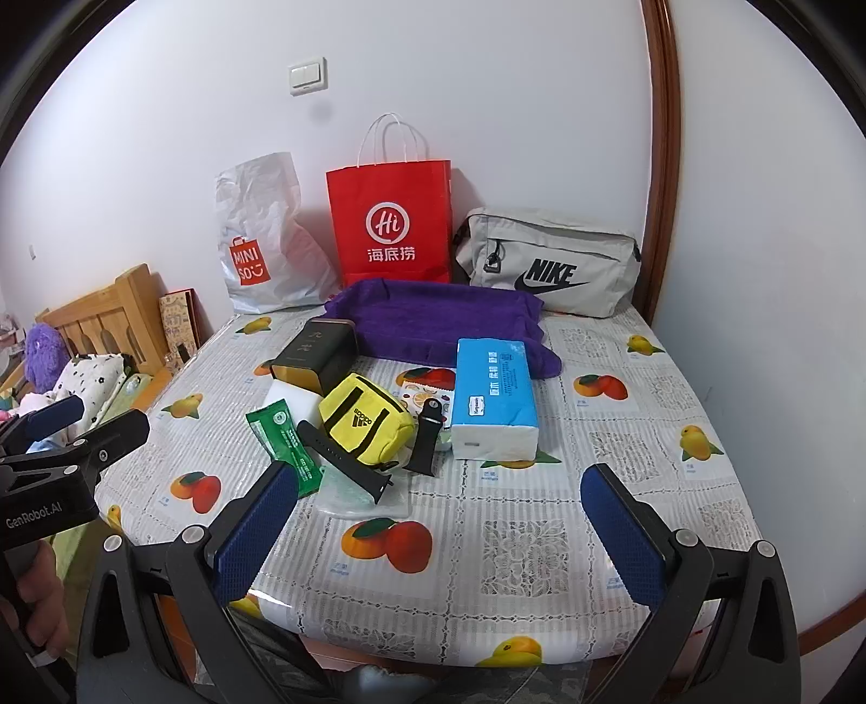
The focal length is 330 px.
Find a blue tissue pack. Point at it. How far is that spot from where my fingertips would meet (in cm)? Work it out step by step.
Where the fingertips would meet: pixel (443, 460), depth ≈ 12.9 cm
Blue tissue pack: pixel (494, 396), depth ≈ 34.2 cm
Forward = object depth − fingertip depth = 34.2 − 12.9 = 21.3 cm
Right of the fingertips ≈ 5.5 cm
Down from the fingertips ≈ -0.8 cm
Distance = √(forward² + right² + down²) = √(21.3² + 5.5² + (-0.8)²) = 22.0 cm
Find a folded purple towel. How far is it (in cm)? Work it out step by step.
Position in the image: (439, 325)
Edges: (324, 309), (543, 337)
Apparent size = √((543 − 324)² + (337 − 309)²) = 221 px
Physical size ≈ 36.8 cm
Depth = focal length × physical size / apparent size = 330 × 36.8 / 221 = 55.0 cm
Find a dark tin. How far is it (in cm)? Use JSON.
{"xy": [314, 355], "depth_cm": 40.6}
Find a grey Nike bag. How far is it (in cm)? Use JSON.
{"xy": [547, 263], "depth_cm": 56.8}
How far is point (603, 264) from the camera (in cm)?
55.6
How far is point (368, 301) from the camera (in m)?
0.64
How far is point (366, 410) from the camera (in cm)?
34.5
